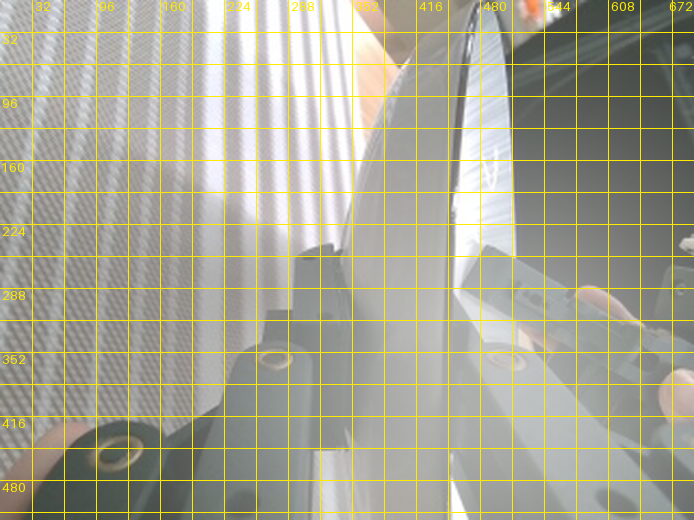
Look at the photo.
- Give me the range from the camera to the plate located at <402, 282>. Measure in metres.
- 0.078 m
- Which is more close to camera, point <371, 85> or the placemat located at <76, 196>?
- The placemat located at <76, 196>
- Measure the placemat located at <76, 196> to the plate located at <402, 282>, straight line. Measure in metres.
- 0.107 m
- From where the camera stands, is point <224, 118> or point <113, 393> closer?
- Point <113, 393>
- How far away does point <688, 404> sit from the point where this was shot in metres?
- 0.181 m
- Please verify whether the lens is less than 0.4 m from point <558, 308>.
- Yes
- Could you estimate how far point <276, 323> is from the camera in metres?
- 0.091 m
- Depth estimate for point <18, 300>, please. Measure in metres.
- 0.113 m
